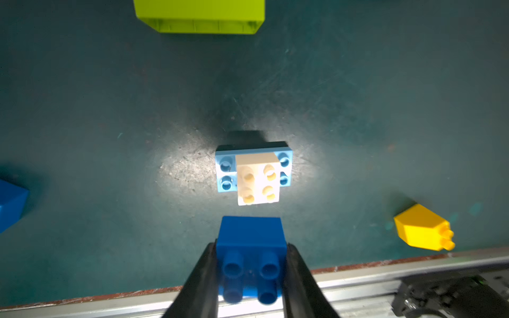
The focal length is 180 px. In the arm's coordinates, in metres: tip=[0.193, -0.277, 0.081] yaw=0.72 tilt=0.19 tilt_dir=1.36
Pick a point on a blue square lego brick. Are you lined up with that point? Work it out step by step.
Blue square lego brick: at (251, 242)
Spot straight below the gripper: (251, 255)
Offset right in the image ≈ -0.001 m
Offset up in the image ≈ 0.021 m
Image right, in the arm's axes = (cos(yaw), sin(yaw)) = (cos(0.72), sin(0.72)) = (0.752, 0.659)
Image up, in the arm's axes = (-sin(yaw), cos(yaw)) = (-0.659, 0.752)
Move = offset right · image right + offset up · image up = -0.001 · (0.752, 0.659) + 0.021 · (-0.659, 0.752) = (-0.015, 0.015) m
Goal = tip + move = (0.193, -0.277) + (-0.015, 0.015) = (0.178, -0.262) m
Length of the move = √((-0.015)² + 0.015²) = 0.021 m
Lined up (within 0.02 m)? 0.021 ≥ 0.02, so no
